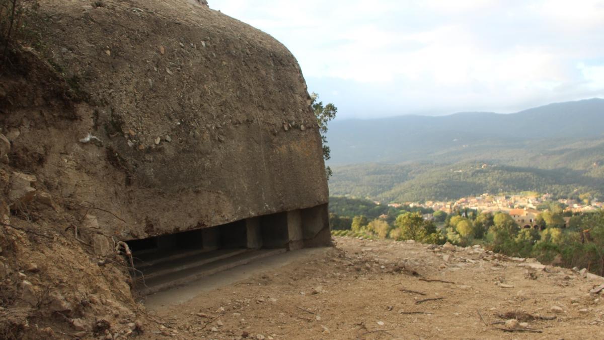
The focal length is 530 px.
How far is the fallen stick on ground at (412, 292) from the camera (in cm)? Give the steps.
Edge pixels: (399, 289), (426, 294)
True span ≈ 35.7 cm
Span in the image = √((426 - 399)² + (294 - 289)²) = 27 px
Depth = focal length × true span / span in the image = 530 × 35.7 / 27 = 700.8 cm
